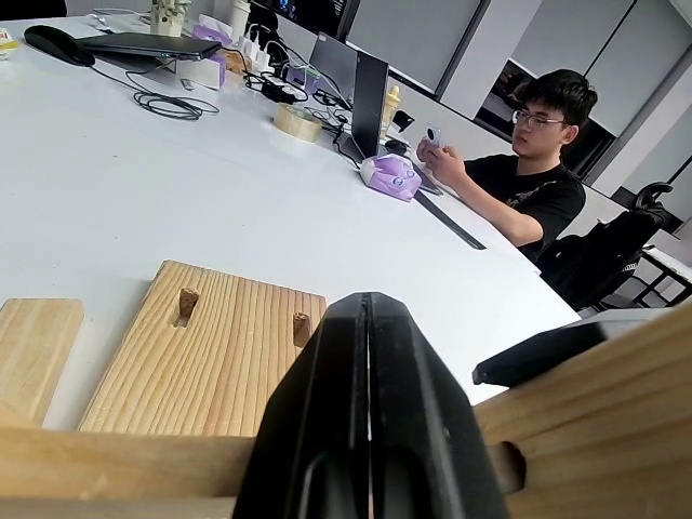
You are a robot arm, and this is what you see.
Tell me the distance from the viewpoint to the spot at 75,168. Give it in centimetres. approx. 31.4cm
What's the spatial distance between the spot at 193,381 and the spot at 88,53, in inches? approx. 25.8in
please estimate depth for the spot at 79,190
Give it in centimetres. approx. 29.3cm
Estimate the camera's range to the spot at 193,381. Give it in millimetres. approx. 182mm
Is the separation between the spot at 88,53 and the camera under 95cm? yes
